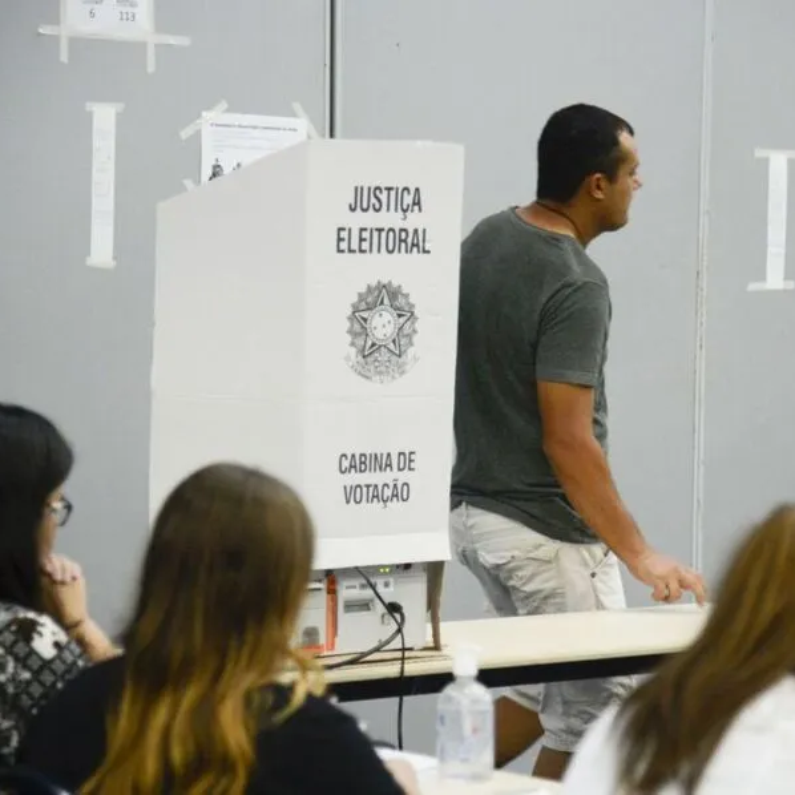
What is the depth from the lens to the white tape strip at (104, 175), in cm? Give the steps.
Opposite edges: (104, 102), (104, 269)
Actual span across the line of sight: about 39.0 cm
Span in the image = 269 - 102 = 167 px
Focal length: about 3520 px
Distance = focal length * actual span / span in the image = 3520 * 39.0 / 167 = 822.0 cm
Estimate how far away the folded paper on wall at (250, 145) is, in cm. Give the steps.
Opposite edges: (200, 168), (307, 124)
Actual span across the line of sight: about 27.6 cm
Span in the image = sqrt((307 - 200)^2 + (168 - 124)^2) = 116 px
Distance = focal length * actual span / span in the image = 3520 * 27.6 / 116 = 837.5 cm
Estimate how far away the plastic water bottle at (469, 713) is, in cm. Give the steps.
Opposite edges: (466, 645), (465, 780)
Actual span across the line of sight: about 20.0 cm
Span in the image = sqrt((466 - 465)^2 + (780 - 645)^2) = 135 px
Distance = focal length * actual span / span in the image = 3520 * 20.0 / 135 = 521.5 cm
